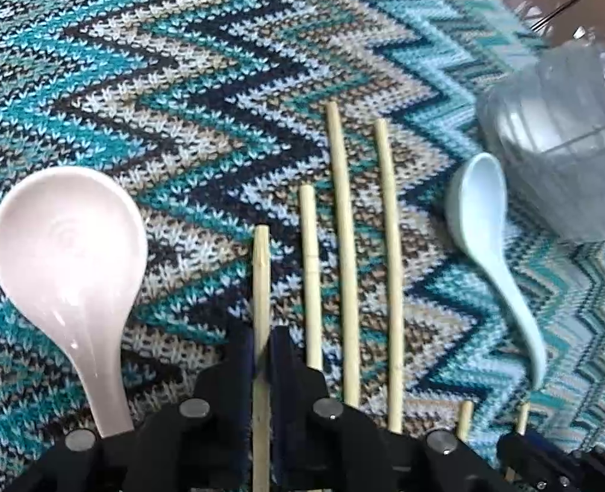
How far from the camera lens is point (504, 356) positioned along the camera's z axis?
6.92 inches

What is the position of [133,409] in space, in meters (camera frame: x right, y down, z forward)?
(-0.055, 0.055, 0.105)

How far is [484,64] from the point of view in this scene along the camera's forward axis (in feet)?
0.718

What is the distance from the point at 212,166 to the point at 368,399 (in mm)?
109

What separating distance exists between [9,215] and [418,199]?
162 millimetres

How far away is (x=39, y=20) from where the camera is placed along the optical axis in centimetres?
10.8

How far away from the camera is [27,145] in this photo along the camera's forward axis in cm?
10.4

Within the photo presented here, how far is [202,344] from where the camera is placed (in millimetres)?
118

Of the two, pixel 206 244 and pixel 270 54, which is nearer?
pixel 206 244

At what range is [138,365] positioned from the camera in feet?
0.357

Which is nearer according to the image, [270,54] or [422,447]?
[422,447]

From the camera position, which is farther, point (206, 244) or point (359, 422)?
point (206, 244)

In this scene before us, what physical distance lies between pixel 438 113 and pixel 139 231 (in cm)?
16.4

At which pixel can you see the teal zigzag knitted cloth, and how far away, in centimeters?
(57, 44), 11.2 centimeters

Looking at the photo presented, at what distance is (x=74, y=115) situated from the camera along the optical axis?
0.368 feet

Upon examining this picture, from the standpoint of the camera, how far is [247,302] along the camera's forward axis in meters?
0.127

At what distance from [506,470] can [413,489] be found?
15.4 centimetres

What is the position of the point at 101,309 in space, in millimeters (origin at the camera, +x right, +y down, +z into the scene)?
(-60, 20, 99)
